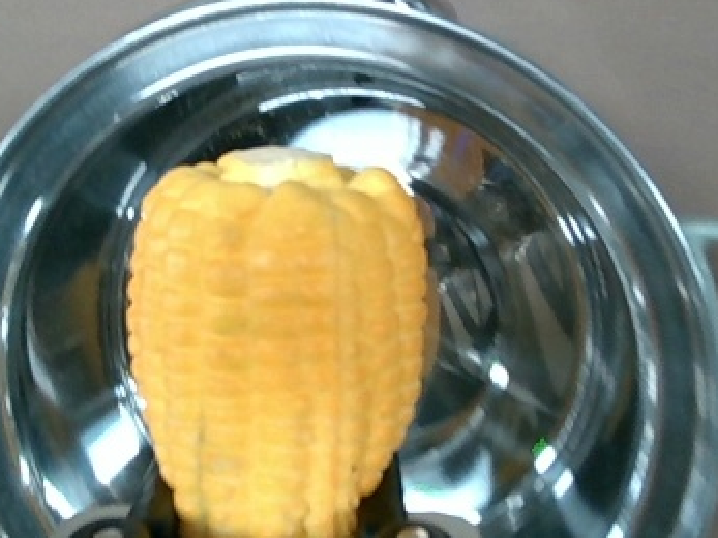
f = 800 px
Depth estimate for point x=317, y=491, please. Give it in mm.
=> 130
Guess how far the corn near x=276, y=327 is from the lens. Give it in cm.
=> 12.2
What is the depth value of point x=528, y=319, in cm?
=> 34.9
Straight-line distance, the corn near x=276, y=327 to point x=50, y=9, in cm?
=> 31.2
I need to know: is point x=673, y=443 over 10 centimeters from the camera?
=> Yes
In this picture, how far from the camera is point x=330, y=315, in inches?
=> 4.9
